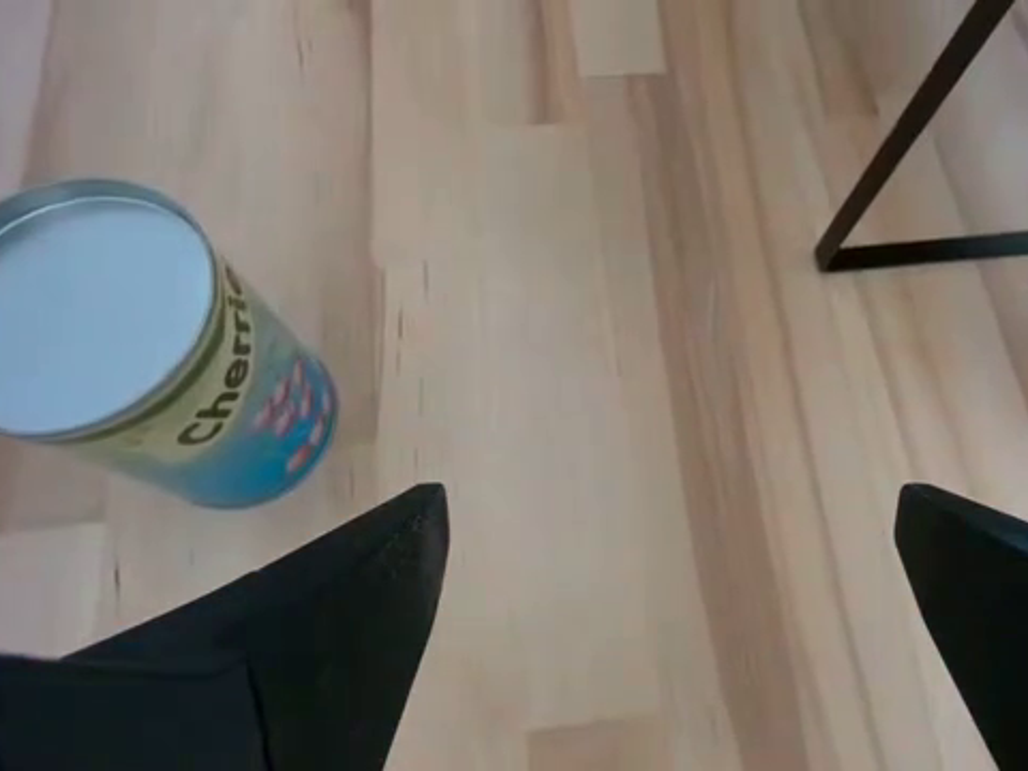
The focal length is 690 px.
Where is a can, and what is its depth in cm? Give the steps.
Pixel: (121, 356)
Opposite edges: (94, 458), (182, 208)
Span in the image = √((182 - 94)² + (458 - 208)²) = 265 px
True span ≈ 6.5 cm
Depth = focal length × true span / span in the image = 690 × 6.5 / 265 = 16.9 cm
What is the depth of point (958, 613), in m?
0.091
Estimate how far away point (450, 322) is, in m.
0.272
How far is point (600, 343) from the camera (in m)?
0.274
